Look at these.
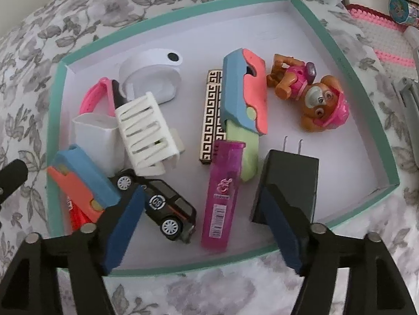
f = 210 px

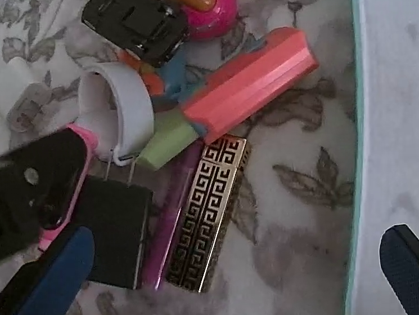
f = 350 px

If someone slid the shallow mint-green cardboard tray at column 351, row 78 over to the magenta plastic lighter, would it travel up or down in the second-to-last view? down
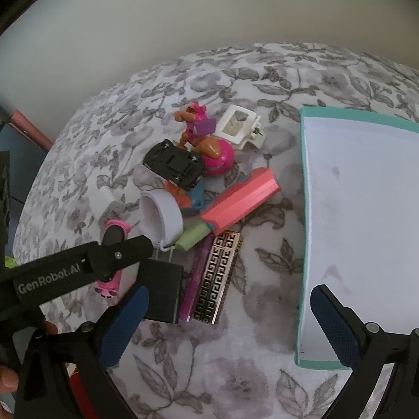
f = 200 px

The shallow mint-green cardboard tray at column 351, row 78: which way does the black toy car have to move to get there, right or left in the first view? right
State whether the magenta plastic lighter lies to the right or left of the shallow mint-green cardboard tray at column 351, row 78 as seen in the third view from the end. left
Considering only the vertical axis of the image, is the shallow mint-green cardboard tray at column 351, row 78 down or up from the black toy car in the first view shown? up
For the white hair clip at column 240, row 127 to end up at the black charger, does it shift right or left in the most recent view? left
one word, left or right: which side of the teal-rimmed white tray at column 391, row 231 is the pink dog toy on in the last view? left
